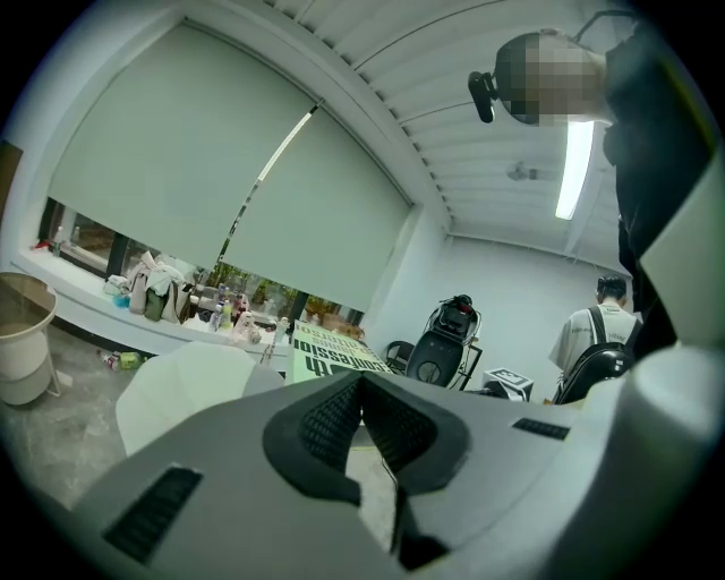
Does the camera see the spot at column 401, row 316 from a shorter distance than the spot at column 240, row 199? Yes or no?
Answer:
No.
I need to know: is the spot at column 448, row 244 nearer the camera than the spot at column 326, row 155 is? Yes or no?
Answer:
No.
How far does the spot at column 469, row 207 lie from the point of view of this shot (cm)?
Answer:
The spot at column 469, row 207 has a depth from the camera of 218 centimeters.
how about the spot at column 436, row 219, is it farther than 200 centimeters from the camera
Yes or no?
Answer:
Yes.
